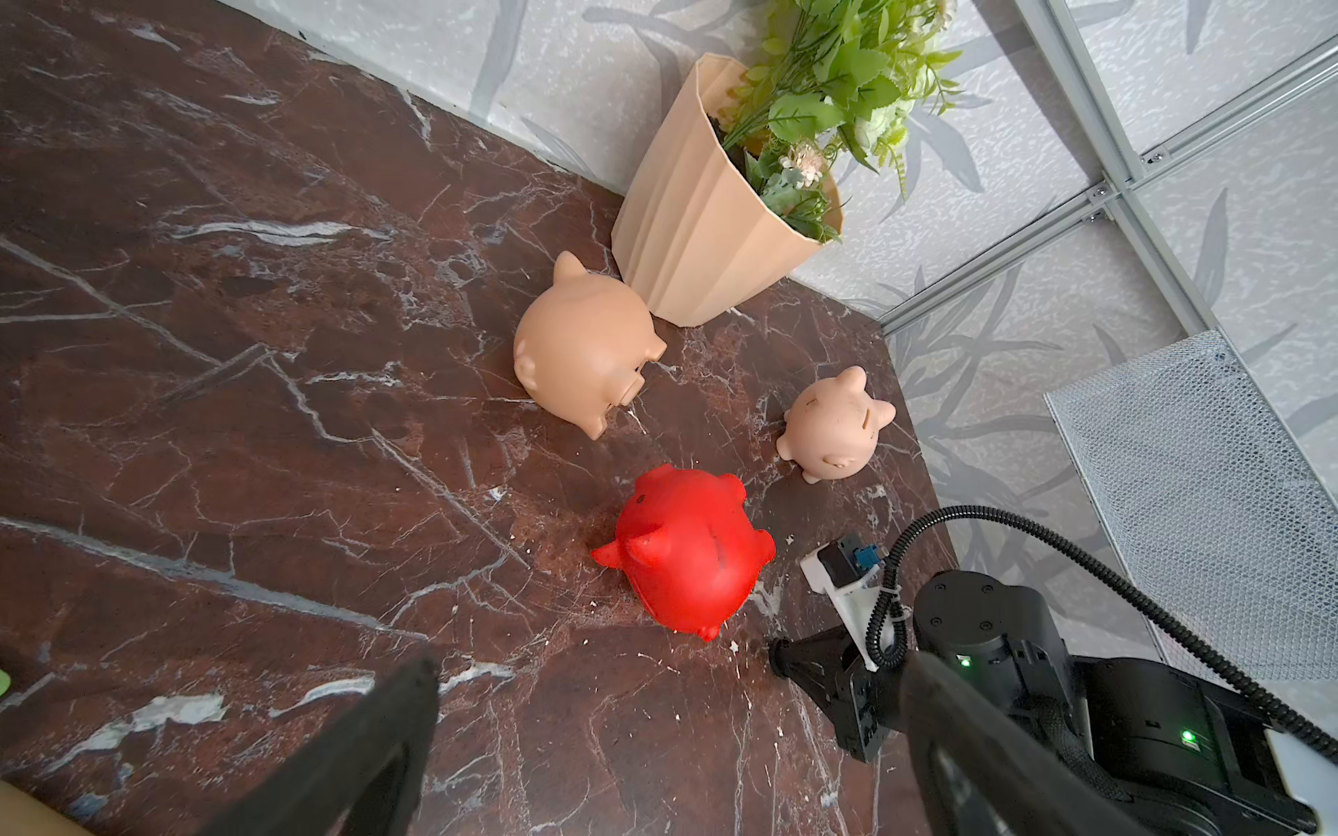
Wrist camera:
[request] Camera-to-red piggy bank near (690, 550) range? No need to be exact. Say it as you would aloud.
[reply] thirty-two centimetres
[request] I'm curious how wide the peach-tan piggy bank near (587, 341) is. No need to be exact. Say it as you would aloud.
[reply] ten centimetres
[request] Before the grasp: does the red piggy bank near (690, 550) fit within a 20 centimetres grip aperture? Write 1 for yes and 0 for no.
[reply] 1
[request] Tell me the distance from the camera to the flowerpot near (703, 248). No need to be exact. Say it as you would aloud.
[reply] forty-three centimetres
